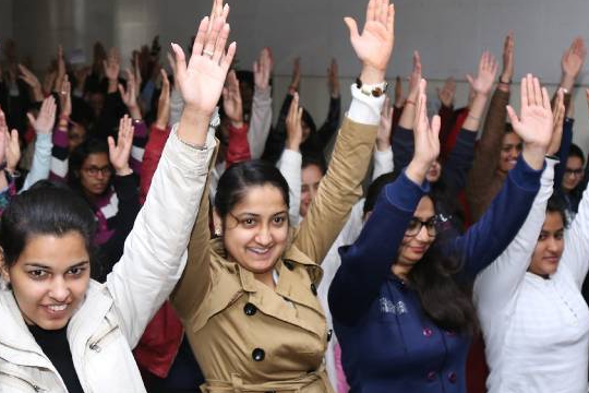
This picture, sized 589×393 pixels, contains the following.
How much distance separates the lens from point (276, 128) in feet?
24.3

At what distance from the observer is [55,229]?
1657 millimetres

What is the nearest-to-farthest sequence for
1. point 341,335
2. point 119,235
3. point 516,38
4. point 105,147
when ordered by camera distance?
point 341,335, point 119,235, point 105,147, point 516,38

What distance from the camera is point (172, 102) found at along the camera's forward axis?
3987mm

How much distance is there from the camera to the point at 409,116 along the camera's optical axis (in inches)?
152

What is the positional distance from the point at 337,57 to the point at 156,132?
17.6 ft

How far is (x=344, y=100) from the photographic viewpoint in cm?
827

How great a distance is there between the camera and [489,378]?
2594mm

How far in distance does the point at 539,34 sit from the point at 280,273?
4.83m

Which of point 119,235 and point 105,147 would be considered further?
point 105,147

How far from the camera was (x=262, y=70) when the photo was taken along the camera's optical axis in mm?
5303

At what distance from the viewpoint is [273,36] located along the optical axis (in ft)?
29.8

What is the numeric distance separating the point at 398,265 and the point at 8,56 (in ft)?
31.3

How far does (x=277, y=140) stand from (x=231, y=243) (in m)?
4.49

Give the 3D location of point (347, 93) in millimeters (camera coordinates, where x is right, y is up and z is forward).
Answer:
(508, 986, 8362)

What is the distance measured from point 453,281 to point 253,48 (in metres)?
7.29

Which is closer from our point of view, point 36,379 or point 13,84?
point 36,379

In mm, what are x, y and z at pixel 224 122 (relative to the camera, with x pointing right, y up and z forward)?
(-378, 396, 4717)

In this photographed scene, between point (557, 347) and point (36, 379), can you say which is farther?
point (557, 347)

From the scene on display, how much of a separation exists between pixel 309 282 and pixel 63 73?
3.74 meters

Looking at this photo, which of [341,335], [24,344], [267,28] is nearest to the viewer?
[24,344]

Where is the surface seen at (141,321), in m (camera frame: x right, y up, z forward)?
(-0.32, -0.26, 1.85)

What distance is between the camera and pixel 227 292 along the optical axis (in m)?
2.03
